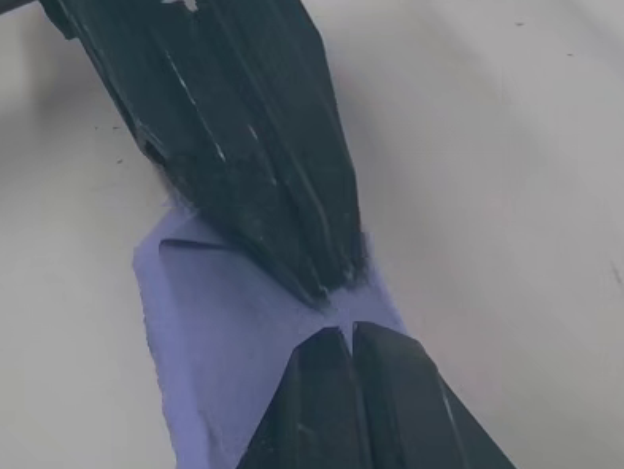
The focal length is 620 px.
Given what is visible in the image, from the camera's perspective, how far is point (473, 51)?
15.1 cm

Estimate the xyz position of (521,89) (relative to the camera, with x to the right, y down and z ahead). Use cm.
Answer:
(4.7, -3.2, 14.3)

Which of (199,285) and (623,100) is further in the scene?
(623,100)

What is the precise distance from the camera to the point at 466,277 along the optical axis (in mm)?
115

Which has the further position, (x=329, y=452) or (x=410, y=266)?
(x=410, y=266)

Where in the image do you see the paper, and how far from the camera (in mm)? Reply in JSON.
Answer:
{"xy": [207, 341], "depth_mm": 104}

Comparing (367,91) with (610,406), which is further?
(367,91)

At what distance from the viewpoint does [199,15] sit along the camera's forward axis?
0.321ft

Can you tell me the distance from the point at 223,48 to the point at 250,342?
0.05 metres

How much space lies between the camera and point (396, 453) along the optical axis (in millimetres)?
65

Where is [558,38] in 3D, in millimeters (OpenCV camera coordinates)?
(59, -47, 153)

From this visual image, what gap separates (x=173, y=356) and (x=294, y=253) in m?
0.03

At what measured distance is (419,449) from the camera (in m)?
0.07

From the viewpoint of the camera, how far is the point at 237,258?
0.11m

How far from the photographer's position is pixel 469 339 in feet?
0.35

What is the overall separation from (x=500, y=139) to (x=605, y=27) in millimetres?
48

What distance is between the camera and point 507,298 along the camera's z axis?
0.369ft

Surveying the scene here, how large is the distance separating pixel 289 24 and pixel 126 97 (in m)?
0.03
